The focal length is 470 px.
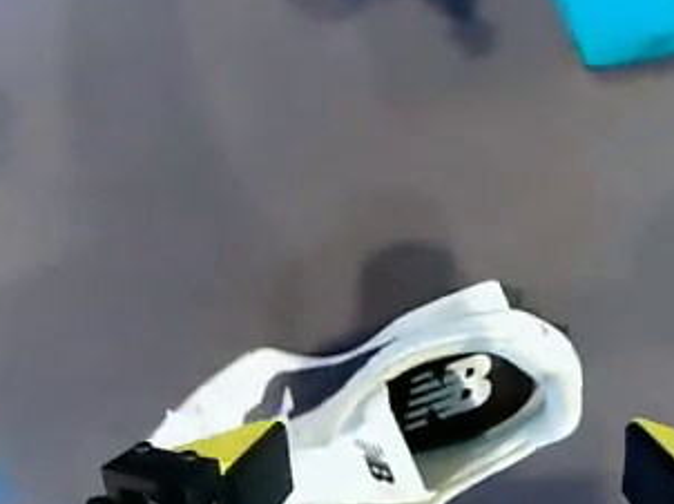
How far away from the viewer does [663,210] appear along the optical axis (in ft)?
0.88

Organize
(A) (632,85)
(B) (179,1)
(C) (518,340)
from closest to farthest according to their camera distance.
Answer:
1. (C) (518,340)
2. (A) (632,85)
3. (B) (179,1)

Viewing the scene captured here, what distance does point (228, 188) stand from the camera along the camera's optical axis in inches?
12.19

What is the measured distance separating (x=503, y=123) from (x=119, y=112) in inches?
11.09

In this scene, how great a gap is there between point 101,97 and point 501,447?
366mm

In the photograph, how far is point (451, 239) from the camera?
28.9cm

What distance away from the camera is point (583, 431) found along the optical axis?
27.6cm

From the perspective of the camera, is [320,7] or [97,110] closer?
[320,7]

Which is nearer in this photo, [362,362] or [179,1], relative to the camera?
[362,362]

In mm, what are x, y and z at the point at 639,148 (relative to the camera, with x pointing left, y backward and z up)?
(-204, -270, 74)

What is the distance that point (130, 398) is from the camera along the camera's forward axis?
1.055 feet

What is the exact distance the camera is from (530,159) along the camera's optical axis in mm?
282

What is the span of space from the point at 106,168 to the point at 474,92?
0.894 feet

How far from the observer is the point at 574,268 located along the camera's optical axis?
0.28 m

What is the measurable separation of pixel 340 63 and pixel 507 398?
23.6cm

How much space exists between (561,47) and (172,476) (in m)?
0.33

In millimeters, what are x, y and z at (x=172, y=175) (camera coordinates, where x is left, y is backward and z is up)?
(118, -316, 53)

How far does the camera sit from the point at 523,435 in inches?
7.76

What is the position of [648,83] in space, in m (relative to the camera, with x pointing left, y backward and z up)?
(-0.216, -0.268, 0.126)

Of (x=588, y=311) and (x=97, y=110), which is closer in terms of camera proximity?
(x=588, y=311)

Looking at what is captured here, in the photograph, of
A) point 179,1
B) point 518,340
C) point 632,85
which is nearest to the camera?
point 518,340

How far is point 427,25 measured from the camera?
29.1cm
